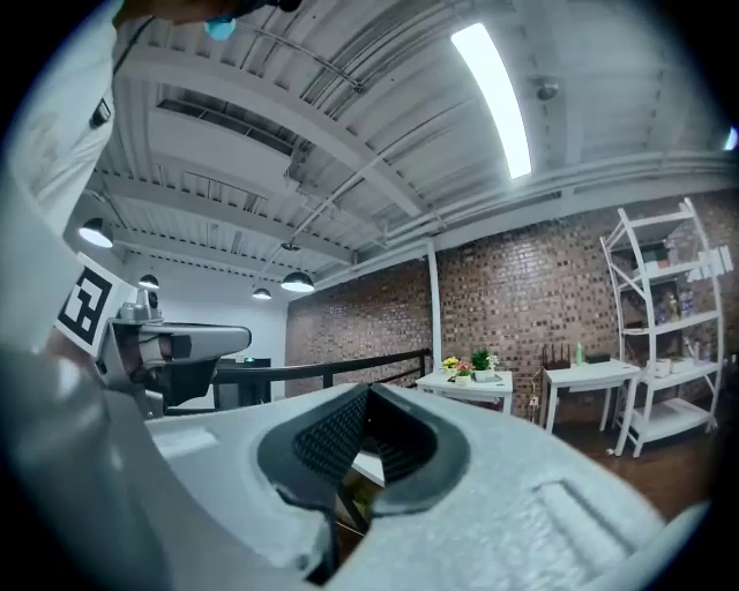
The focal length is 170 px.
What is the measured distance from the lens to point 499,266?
1787 millimetres

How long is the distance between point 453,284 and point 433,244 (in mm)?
629

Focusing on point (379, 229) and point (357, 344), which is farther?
point (357, 344)

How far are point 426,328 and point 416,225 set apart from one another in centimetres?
145.0

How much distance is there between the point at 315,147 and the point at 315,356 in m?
4.182

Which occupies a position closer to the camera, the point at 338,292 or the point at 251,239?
the point at 251,239

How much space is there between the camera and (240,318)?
14.984 ft

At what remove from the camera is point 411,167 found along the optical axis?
1647 millimetres

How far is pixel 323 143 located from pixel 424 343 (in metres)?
2.522

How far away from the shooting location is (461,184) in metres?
1.799

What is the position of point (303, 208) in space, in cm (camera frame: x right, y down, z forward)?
(-96.5, -126.6, 224.4)

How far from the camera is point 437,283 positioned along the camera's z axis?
219.7 centimetres

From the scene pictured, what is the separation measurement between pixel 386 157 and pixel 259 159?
48.15 inches

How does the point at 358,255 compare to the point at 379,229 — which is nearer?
the point at 379,229

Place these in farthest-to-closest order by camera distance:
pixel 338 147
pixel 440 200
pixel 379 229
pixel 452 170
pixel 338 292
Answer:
1. pixel 338 292
2. pixel 379 229
3. pixel 440 200
4. pixel 452 170
5. pixel 338 147

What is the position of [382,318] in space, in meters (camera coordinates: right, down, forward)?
(0.202, 0.356, 2.905)

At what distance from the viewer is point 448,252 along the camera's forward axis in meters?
2.274

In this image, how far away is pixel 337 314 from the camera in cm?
377.7

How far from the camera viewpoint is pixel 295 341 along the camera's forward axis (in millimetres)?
5106

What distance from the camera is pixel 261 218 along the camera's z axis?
2.272 m

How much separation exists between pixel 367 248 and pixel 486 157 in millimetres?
2512

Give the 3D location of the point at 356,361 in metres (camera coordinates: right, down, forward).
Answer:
(-0.115, 0.514, 1.327)

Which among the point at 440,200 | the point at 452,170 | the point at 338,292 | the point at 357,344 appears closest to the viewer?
the point at 452,170
